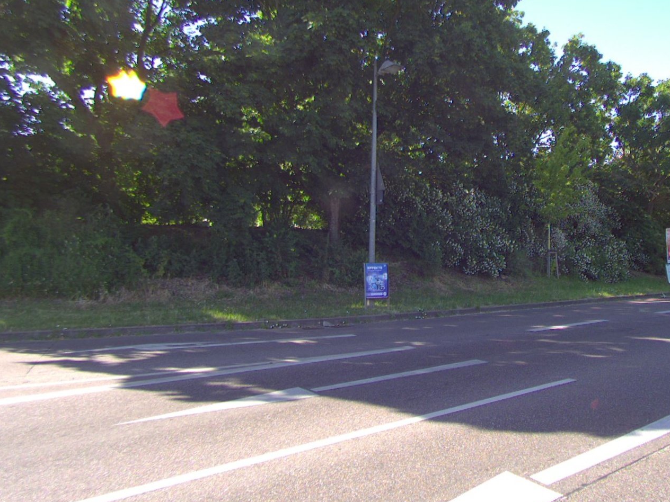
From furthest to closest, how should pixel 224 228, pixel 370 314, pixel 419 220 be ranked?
pixel 419 220, pixel 224 228, pixel 370 314

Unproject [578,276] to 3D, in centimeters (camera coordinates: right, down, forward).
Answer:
(1078, 108, 2245)

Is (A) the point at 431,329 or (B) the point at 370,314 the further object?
(B) the point at 370,314

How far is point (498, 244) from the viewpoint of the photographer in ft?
67.1

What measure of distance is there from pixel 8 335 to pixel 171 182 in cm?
570

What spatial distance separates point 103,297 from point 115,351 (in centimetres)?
460

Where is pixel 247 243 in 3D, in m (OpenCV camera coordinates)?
(-2.47, -0.20, 15.42)

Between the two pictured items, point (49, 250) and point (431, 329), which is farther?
point (49, 250)

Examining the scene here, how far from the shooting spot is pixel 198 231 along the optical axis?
17.1 metres

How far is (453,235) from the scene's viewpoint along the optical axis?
2006cm

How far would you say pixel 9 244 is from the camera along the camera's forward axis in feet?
42.4

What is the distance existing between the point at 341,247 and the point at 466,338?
24.5 ft

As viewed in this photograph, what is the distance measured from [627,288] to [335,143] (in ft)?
42.9

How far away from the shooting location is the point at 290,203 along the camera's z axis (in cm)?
2092

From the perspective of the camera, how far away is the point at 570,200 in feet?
83.6

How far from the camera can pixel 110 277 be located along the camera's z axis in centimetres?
1297

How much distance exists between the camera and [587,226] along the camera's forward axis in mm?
25276

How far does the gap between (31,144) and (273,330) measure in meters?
10.3

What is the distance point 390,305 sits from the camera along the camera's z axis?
13448mm

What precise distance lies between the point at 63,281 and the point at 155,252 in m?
2.32

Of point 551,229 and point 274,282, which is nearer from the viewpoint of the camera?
point 274,282

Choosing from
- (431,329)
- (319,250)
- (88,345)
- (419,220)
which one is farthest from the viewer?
(419,220)

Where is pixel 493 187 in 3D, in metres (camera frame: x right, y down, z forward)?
(7.33, -2.83, 23.74)
